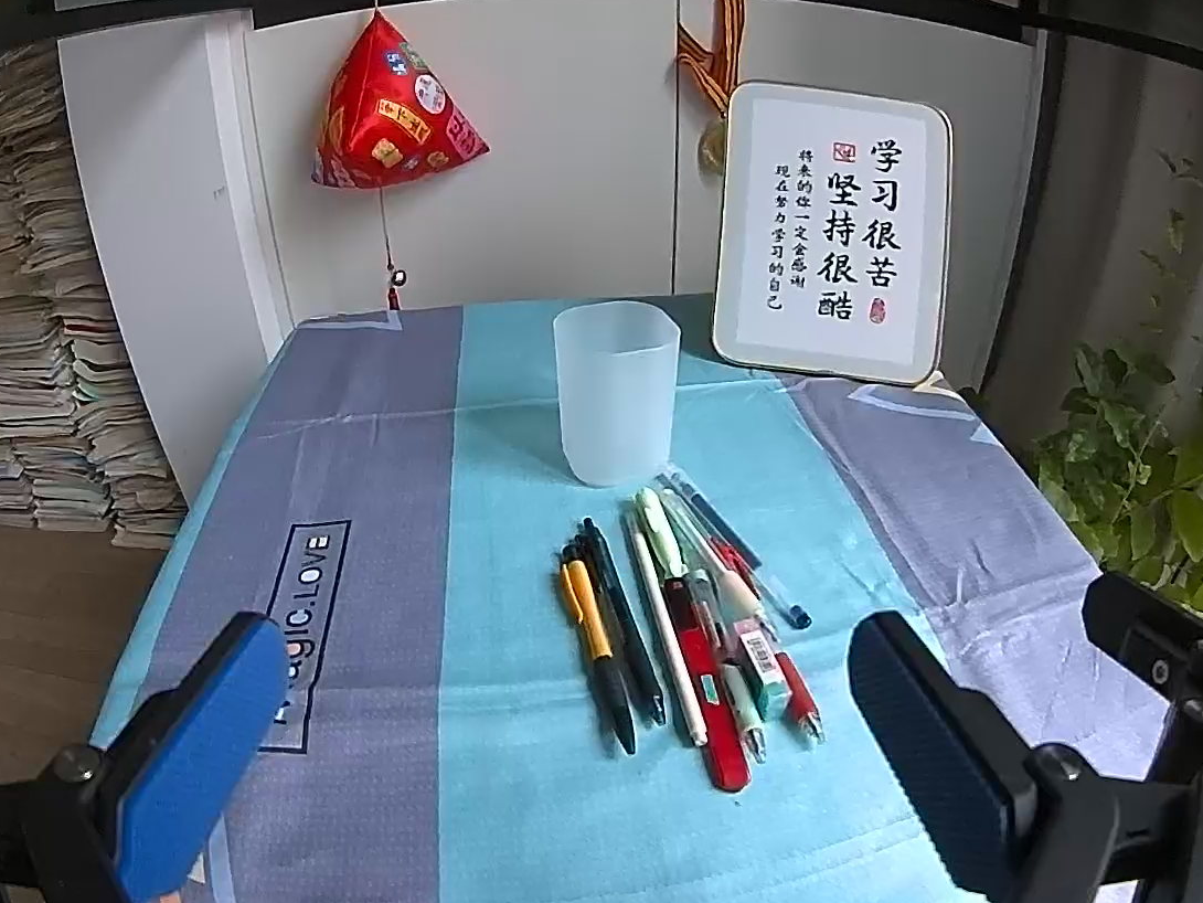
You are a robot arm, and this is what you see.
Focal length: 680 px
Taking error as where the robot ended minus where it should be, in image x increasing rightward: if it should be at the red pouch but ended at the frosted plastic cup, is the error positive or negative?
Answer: positive
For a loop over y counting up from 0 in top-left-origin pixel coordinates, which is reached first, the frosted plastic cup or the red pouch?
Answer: the red pouch
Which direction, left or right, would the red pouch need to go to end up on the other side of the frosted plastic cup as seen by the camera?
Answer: right
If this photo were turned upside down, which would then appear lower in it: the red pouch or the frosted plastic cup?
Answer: the red pouch
